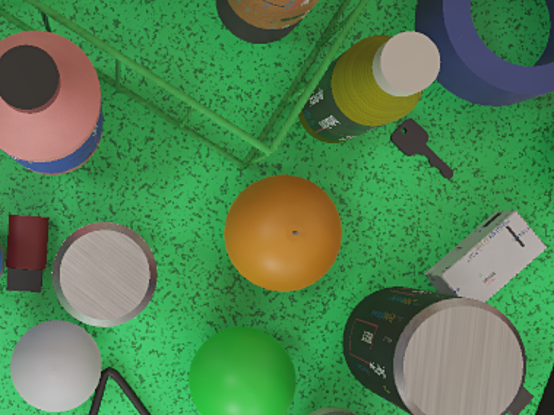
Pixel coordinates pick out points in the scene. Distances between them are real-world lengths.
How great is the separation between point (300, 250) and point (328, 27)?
0.162 metres

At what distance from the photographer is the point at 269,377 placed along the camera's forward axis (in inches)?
19.45

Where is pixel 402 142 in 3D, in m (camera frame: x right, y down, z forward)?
(0.082, -0.043, 0.578)

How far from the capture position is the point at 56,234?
1.753ft

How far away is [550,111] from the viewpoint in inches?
23.69

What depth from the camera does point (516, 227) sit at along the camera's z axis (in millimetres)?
563

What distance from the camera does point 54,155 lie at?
0.426 meters

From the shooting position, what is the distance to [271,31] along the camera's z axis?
0.531 meters

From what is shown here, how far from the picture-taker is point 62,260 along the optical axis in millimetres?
405

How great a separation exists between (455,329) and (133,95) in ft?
0.806

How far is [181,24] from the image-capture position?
0.555 meters

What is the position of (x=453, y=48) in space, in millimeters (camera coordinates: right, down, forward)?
(107, -97, 540)

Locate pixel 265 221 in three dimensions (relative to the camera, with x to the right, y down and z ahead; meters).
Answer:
(-0.007, 0.008, 0.497)

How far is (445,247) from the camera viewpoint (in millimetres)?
585
